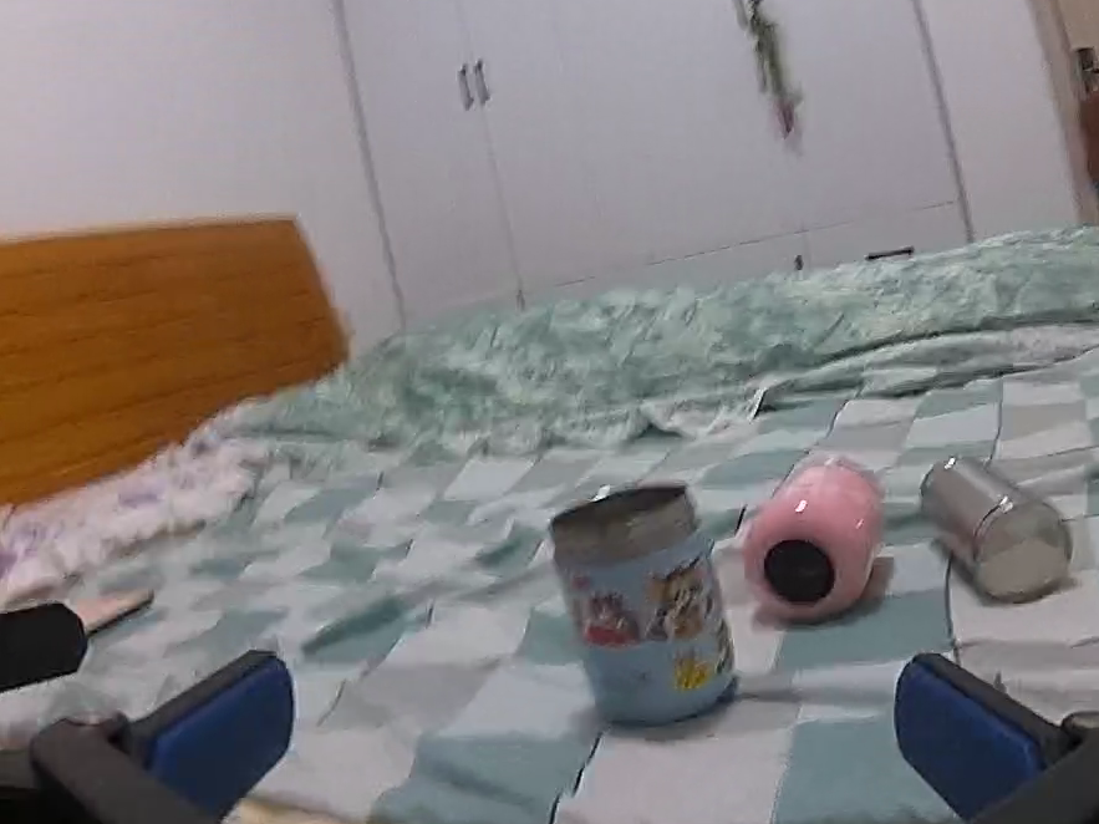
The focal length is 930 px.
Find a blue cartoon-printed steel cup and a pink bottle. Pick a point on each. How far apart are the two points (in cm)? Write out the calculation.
Blue cartoon-printed steel cup: at (632, 557), depth ≈ 45.0 cm
Pink bottle: at (813, 540), depth ≈ 54.3 cm
Difference across the image ≈ 11.2 cm
Depth difference = 54.3 - 45.0 = 9.3 cm
Straight-line distance = √(difference across the image² + depth difference²) = √(11.2² + 9.3²) = 14.6 cm
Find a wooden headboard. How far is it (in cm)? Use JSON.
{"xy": [10, 371], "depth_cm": 150.4}
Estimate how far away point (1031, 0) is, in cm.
196.8
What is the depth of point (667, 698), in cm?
45.9
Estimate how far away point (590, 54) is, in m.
2.45
